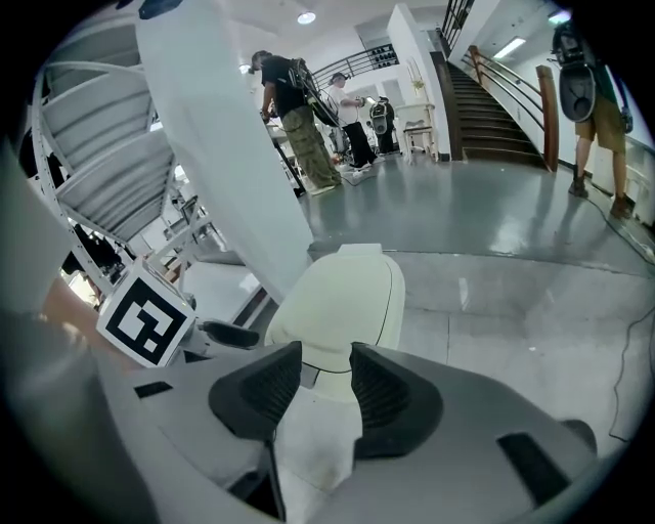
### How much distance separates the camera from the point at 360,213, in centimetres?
81.8 cm.

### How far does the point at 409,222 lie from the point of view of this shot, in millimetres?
587 mm.

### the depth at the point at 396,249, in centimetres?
47.8 cm.

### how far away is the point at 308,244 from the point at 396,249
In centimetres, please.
36.4 cm.

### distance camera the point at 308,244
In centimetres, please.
66.3 cm.

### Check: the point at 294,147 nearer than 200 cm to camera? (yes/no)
Yes.

